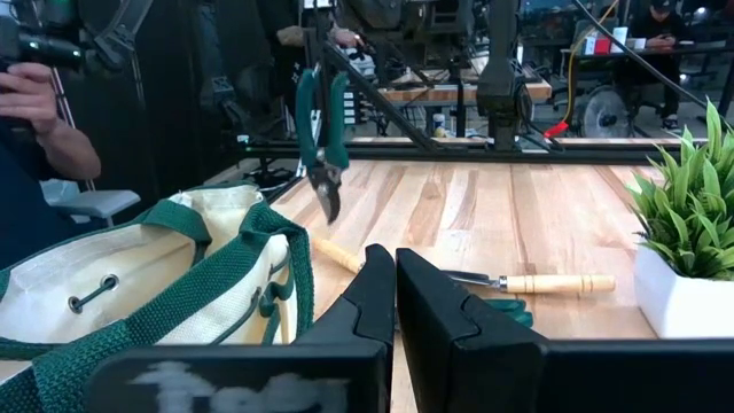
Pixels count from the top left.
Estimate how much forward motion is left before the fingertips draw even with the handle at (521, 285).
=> 0.21 m.
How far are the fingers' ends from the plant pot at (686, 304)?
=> 0.27 m.
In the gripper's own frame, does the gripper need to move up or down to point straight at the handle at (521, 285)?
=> Down.
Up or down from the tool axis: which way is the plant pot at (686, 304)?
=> Down.
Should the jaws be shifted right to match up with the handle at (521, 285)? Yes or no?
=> Yes.
